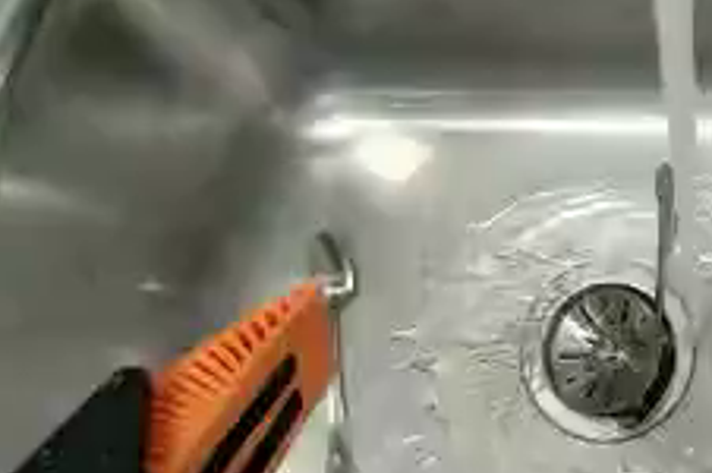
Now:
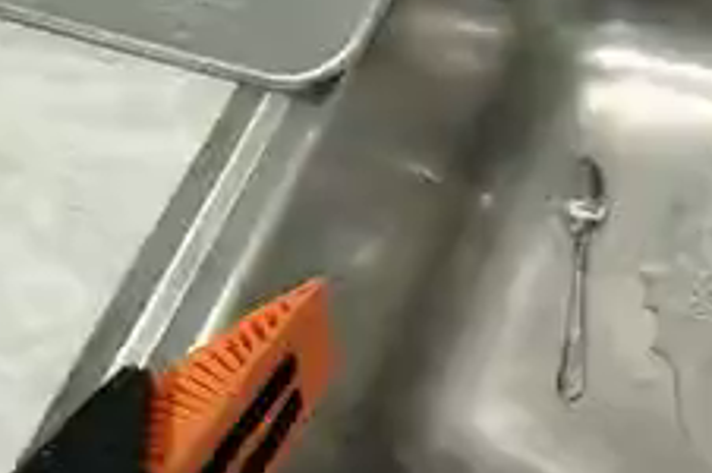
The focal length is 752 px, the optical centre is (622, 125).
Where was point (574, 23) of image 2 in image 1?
[287, 100]
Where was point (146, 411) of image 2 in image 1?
on the gripper
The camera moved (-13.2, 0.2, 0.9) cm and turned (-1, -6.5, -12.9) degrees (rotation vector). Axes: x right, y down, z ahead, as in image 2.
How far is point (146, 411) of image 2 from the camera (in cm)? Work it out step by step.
In image 1: it moves with the camera, so can't triangulate
Depth by eye ≈ 12.5 cm
